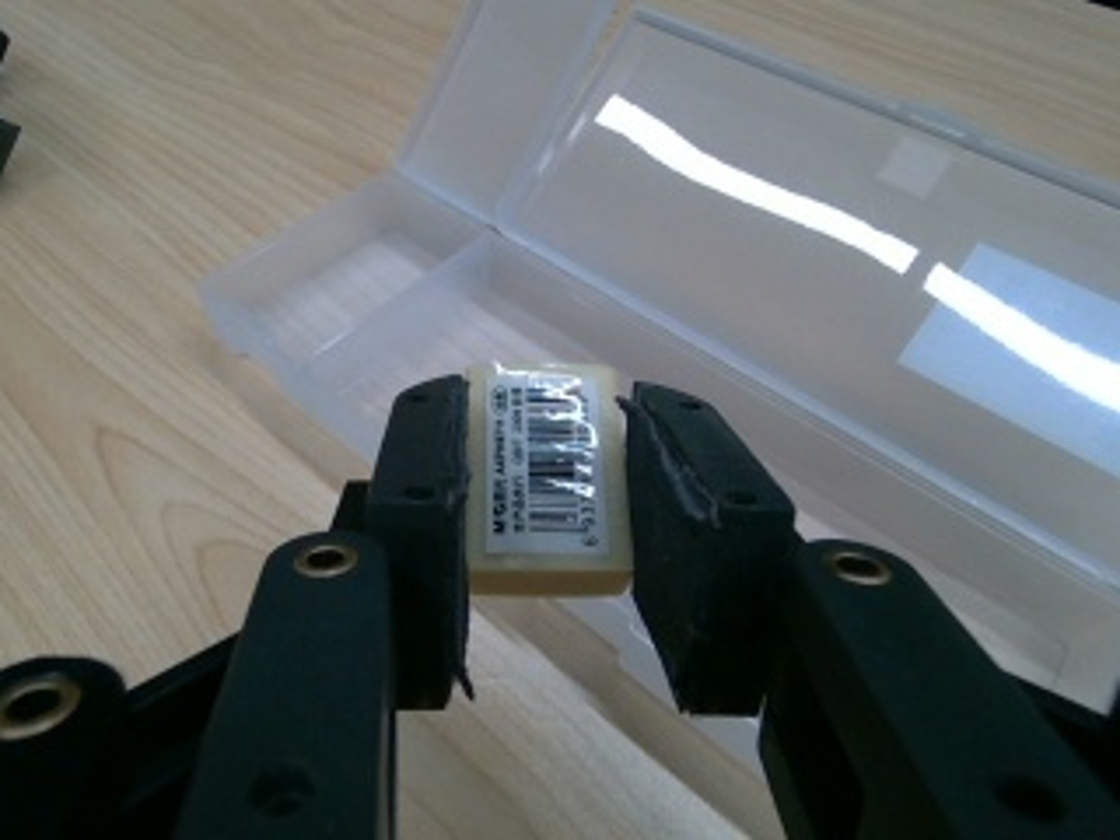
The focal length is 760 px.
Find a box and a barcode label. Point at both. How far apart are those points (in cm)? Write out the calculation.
Box: pixel (659, 208), depth: about 19.9 cm
Barcode label: pixel (544, 498), depth: about 9.8 cm
Gap in the image plane: about 7.6 cm
Depth gap = 19.9 - 9.8 = 10.1 cm
Distance = sqrt(gap in the image plane^2 + depth gap^2) = sqrt(7.6^2 + 10.1^2) = 12.6 cm
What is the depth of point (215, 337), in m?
0.21
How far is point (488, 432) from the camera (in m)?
0.11
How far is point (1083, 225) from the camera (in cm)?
15.8
